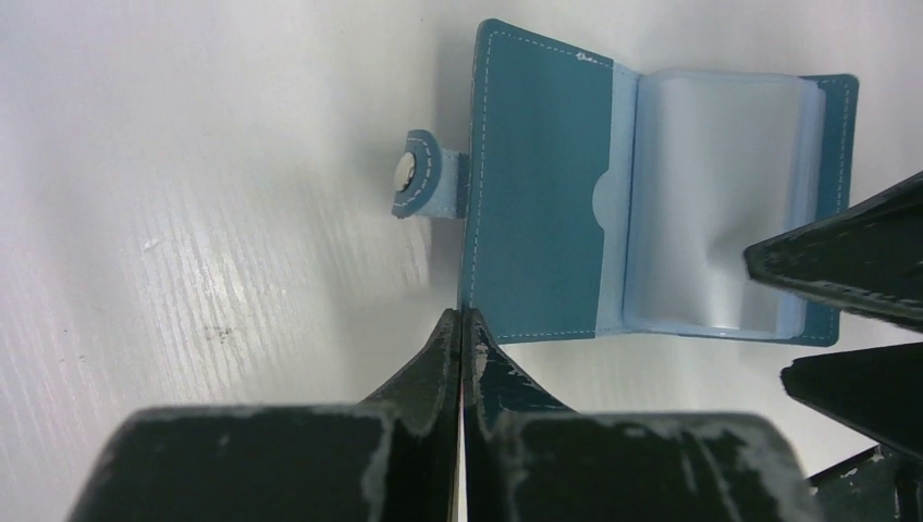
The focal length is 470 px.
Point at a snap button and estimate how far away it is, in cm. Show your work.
Pixel: (405, 169)
Endpoints: (397, 191), (411, 152)
Size in the image = √((411 - 397)² + (191 - 152)²) = 41 px
Actual size ≈ 1.3 cm
Distance = focal length · actual size / size in the image = 470 · 1.3 / 41 = 14.9 cm
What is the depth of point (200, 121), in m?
0.146
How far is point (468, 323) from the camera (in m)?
0.127
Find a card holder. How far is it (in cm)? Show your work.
Pixel: (629, 173)
Endpoints: (610, 334), (631, 70)
Size in the image = √((631 - 610)² + (334 - 70)²) = 265 px
Actual size ≈ 9.9 cm
Distance = focal length · actual size / size in the image = 470 · 9.9 / 265 = 17.6 cm
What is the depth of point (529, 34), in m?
0.153
